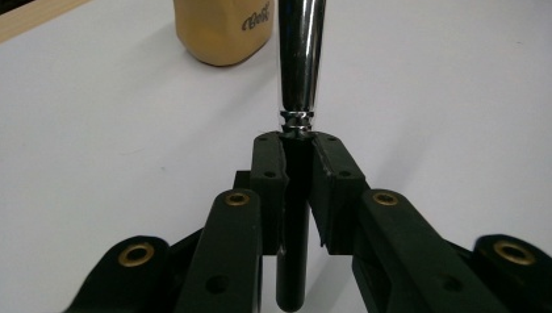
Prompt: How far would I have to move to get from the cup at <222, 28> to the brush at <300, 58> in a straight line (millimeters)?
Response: They're about 141 mm apart.

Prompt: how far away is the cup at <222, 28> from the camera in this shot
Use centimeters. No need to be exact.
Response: Roughly 21 cm.

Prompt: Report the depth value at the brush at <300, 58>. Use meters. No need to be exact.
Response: Its depth is about 0.09 m.

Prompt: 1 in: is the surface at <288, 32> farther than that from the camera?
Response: Yes

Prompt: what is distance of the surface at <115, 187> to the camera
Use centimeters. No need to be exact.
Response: Somewhere near 17 cm.

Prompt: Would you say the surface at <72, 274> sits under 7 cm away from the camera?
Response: No

